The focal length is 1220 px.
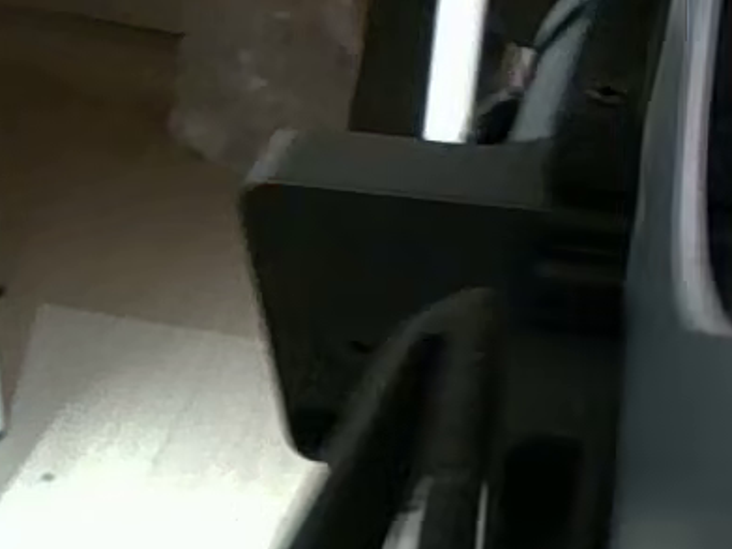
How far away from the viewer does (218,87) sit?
185.0cm

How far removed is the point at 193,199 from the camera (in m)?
1.89

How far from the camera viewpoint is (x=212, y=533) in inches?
52.99

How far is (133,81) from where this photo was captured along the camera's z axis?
2.18 metres

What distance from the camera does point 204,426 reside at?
1487 millimetres

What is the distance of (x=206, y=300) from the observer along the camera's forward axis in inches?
66.49

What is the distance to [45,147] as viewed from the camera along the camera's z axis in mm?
1984

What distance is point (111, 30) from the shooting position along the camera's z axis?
2332mm

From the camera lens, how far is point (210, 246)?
1.79m
